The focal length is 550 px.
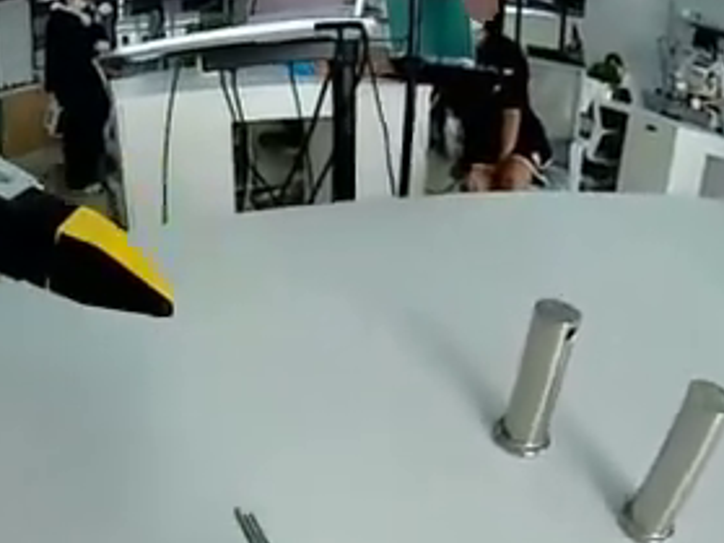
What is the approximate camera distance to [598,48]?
518.0 centimetres

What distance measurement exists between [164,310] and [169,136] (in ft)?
5.687

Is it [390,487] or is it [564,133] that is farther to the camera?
[564,133]

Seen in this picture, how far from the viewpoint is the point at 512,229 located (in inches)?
19.47

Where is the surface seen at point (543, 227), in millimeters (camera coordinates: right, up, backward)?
(176, 48, -514)

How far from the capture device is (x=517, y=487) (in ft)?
0.661

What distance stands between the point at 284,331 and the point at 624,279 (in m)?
0.288

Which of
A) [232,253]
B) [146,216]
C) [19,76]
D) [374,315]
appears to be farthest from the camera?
[19,76]

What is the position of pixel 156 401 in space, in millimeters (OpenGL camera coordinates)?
(-94, -58, -234)

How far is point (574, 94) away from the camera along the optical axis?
2.224m

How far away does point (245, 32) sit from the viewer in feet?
1.578

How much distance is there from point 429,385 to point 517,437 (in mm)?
57

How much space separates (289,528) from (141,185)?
5.991 ft

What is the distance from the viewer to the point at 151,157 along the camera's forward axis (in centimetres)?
176.4

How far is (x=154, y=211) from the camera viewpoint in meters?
1.849

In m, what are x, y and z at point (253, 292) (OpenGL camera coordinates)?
(-0.068, -0.013, -0.342)

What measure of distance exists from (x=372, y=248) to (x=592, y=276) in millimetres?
177

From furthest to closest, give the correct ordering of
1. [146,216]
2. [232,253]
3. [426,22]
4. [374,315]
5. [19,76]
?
[19,76] > [146,216] > [426,22] > [232,253] > [374,315]

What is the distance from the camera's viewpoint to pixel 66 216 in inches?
6.46

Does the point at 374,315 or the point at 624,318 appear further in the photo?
the point at 624,318

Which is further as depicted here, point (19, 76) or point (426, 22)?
point (19, 76)

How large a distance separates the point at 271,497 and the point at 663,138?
342.2 centimetres

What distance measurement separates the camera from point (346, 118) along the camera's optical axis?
0.758 metres
